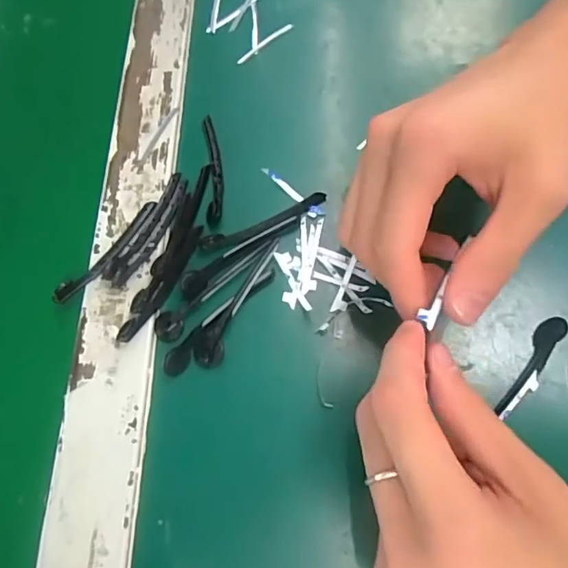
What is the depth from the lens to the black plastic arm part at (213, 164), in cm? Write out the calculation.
Edges: (209, 115), (214, 228)
True size across the line of sight ≈ 6.4 cm
Apparent size = √((214 - 209)² + (228 - 115)²) = 113 px
Focal length ≈ 530 px
Distance = focal length × true size / apparent size = 530 × 6.4 / 113 = 30.0 cm
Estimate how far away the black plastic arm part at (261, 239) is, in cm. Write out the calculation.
Edges: (182, 301), (322, 192)
True size across the line of sight ≈ 9.4 cm
Apparent size = √((322 - 182)² + (301 - 192)²) = 177 px
Distance = focal length × true size / apparent size = 530 × 9.4 / 177 = 28.1 cm
